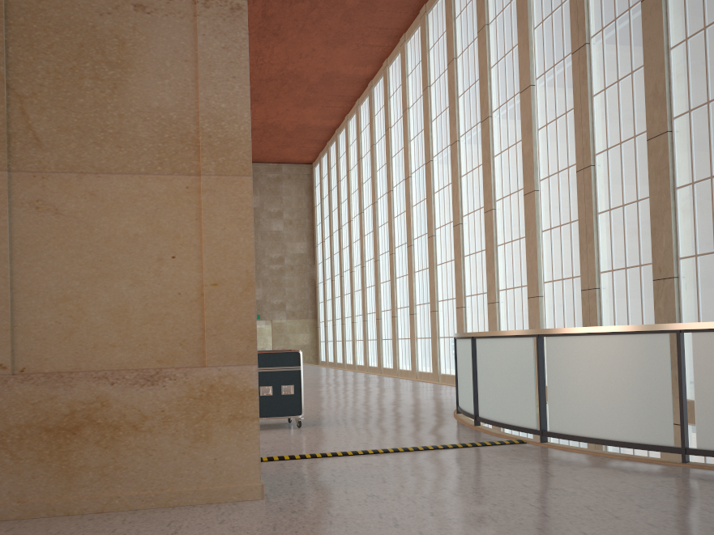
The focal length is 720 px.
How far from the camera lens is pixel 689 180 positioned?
1687 centimetres

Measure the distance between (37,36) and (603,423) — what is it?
838 cm

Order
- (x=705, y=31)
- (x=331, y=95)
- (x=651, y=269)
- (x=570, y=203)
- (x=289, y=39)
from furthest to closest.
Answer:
(x=331, y=95), (x=289, y=39), (x=570, y=203), (x=651, y=269), (x=705, y=31)

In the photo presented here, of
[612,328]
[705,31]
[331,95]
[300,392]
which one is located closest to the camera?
[612,328]

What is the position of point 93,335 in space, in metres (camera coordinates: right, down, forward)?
(-2.73, 0.71, 7.41)

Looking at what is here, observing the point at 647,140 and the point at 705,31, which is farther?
the point at 647,140

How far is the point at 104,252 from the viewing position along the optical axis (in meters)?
7.52

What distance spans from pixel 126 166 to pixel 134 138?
1.01 ft

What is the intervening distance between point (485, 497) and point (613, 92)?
15.5 m

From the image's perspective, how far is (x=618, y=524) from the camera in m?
6.13

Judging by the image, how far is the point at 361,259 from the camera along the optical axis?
154 feet

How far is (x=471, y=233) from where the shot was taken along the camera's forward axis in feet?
96.6

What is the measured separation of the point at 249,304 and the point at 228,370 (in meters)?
0.74

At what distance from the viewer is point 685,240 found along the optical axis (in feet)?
55.6

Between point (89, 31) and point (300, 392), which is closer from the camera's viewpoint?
point (89, 31)

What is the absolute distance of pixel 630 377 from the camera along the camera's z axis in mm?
9463

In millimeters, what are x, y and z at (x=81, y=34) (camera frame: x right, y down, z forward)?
(-2887, -2435, 7720)

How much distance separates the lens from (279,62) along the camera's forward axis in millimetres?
40978

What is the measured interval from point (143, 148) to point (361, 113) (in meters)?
40.3

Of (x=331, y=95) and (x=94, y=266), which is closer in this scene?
(x=94, y=266)

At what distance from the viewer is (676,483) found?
771cm

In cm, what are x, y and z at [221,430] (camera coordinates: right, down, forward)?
(-145, 174, 757)

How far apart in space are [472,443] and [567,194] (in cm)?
1316
